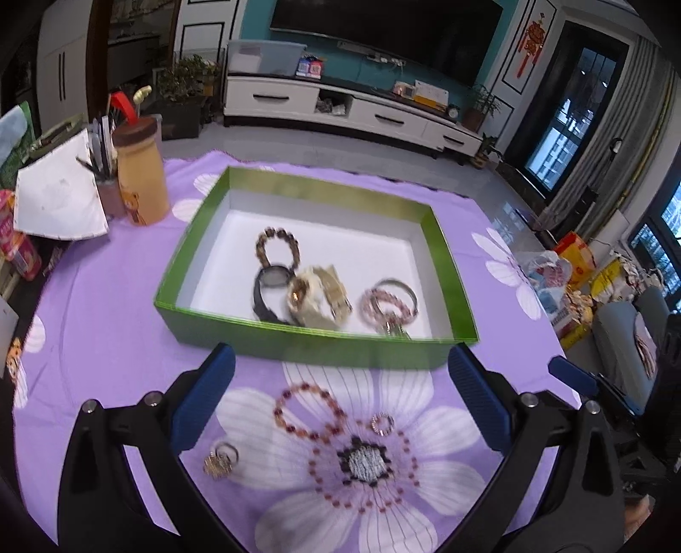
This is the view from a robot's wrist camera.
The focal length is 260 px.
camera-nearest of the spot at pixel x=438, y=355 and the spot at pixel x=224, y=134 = the spot at pixel x=438, y=355
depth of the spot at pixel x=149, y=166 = 0.24 m
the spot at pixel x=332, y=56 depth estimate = 1.44 m
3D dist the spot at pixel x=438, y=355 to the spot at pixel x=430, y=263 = 0.13 m
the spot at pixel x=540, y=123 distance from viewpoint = 1.89 m
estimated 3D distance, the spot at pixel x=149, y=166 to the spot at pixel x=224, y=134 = 1.48 m
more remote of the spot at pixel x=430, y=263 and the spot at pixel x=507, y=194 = the spot at pixel x=507, y=194
